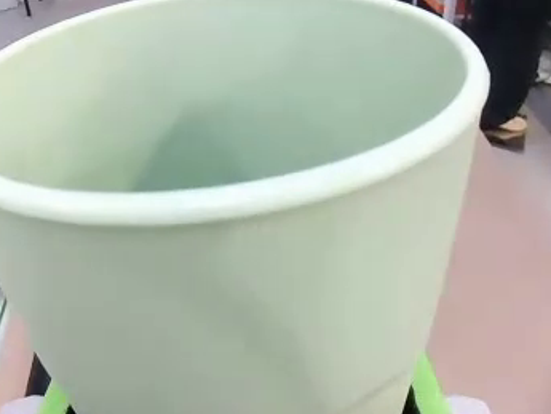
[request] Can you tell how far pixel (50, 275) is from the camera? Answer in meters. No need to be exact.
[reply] Maybe 0.06 m.
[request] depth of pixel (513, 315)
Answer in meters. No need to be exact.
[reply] Depth: 0.54 m.
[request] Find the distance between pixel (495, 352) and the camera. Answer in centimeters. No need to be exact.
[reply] I'd estimate 50 cm.
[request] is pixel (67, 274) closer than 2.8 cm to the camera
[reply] no
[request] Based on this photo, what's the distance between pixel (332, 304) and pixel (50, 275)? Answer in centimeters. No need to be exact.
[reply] Roughly 3 cm.
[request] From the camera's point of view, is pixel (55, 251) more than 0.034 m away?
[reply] yes
